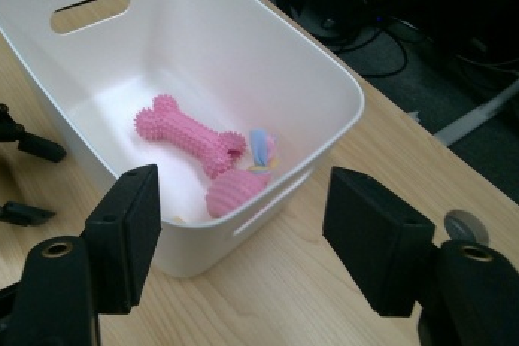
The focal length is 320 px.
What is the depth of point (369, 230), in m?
0.080
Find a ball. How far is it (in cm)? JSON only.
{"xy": [233, 193], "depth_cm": 27.9}
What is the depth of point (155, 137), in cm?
34.9
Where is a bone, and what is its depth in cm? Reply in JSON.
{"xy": [191, 137], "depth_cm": 33.0}
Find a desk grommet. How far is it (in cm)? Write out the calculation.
Location: (460, 224)
Opposite edges: (445, 222), (486, 230)
Size in the image = √((486 − 445)² + (230 − 222)²) = 42 px
Actual size ≈ 4.5 cm
Distance from the camera = focal length × actual size ÷ size in the image = 320 × 4.5 ÷ 42 = 34.3 cm
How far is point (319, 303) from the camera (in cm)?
29.5
